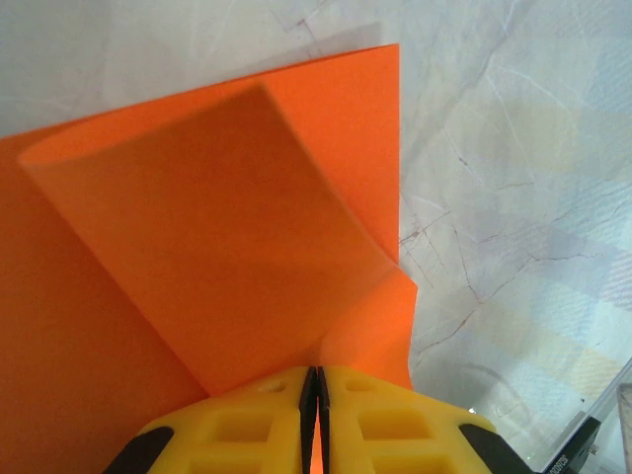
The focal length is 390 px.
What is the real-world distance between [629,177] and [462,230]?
15.3cm

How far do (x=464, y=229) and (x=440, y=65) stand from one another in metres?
0.049

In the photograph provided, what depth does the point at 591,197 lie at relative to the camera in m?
0.174

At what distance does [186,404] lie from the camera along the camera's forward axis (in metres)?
0.071

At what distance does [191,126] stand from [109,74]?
0.011 meters

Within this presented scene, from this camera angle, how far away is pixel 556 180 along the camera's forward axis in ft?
0.473

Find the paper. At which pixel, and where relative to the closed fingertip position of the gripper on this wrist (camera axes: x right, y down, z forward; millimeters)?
[227,237], offset (-14, -35, -30)

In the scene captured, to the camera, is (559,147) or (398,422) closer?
(398,422)

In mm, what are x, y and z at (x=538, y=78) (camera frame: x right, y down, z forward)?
(66, -46, 111)

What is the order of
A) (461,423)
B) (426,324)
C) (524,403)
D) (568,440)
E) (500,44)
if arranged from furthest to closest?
(568,440) → (524,403) → (426,324) → (500,44) → (461,423)

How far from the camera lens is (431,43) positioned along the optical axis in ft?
0.263

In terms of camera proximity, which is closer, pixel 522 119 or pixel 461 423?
pixel 461 423

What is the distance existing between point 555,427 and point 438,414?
12.68 inches

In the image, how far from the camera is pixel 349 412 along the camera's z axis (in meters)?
0.067

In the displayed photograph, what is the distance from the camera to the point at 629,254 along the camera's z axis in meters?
0.261

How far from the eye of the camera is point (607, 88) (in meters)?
0.145

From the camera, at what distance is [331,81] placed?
6.6 cm

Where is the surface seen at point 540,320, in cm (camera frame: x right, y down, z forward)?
(11.4, 4.0, 18.9)
